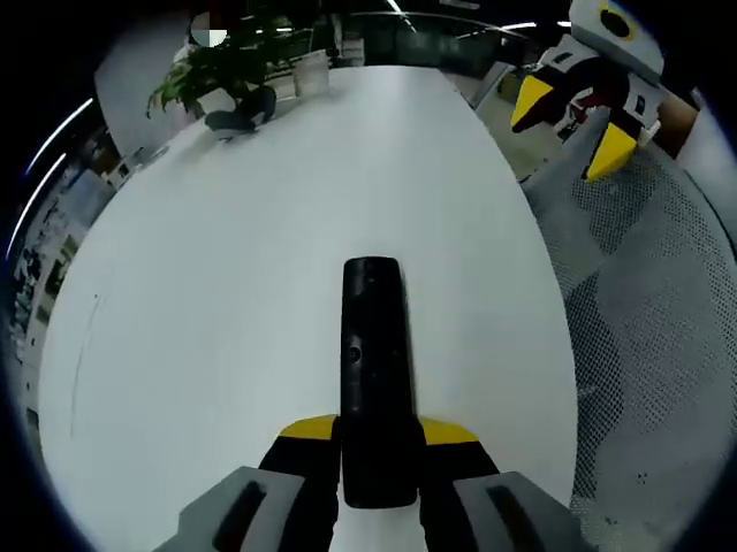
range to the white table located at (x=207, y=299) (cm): 17
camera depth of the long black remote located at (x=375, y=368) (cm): 12
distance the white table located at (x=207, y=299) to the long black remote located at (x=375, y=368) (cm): 16
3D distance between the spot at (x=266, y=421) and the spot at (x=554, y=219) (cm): 30
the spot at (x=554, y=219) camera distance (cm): 19
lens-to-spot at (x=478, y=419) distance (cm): 13
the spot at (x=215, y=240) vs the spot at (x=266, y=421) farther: spot at (x=215, y=240)
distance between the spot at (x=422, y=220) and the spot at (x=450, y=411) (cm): 16
